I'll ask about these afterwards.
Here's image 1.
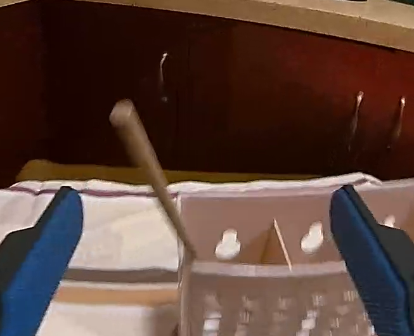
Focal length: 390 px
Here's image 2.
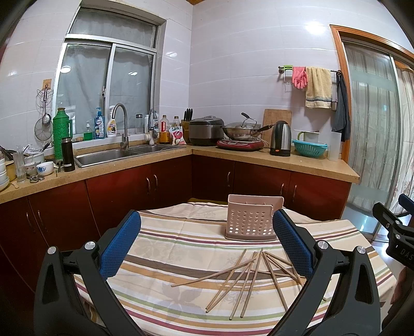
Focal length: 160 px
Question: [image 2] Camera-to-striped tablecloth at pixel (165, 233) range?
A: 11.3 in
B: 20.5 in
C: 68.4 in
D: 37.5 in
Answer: B

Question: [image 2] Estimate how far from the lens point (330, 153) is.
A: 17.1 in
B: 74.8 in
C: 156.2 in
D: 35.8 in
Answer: D

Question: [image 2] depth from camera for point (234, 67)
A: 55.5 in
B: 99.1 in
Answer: A

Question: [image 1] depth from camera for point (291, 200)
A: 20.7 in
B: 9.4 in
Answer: B

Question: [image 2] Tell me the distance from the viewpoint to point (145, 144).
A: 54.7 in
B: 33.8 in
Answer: A

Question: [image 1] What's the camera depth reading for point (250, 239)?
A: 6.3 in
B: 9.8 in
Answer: B

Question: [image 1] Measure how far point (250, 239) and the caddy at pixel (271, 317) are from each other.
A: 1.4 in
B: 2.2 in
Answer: B

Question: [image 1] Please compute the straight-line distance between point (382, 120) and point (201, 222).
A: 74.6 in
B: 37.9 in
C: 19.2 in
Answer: C

